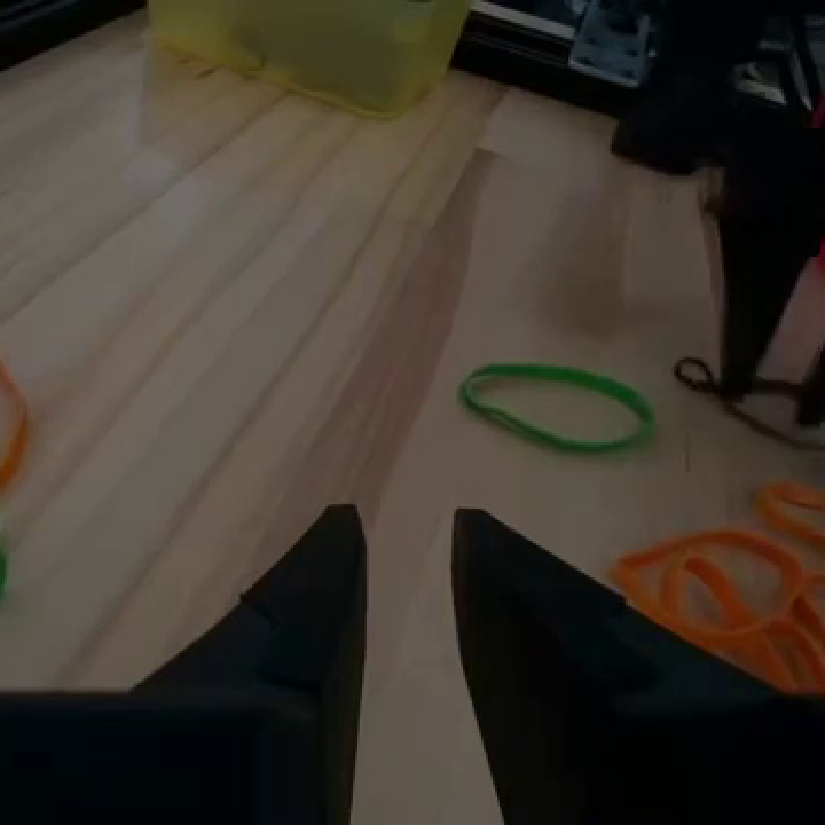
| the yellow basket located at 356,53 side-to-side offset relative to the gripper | left by 0.7 cm |
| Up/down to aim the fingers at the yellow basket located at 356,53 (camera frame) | up |
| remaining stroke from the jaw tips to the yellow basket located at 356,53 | 35.9 cm |
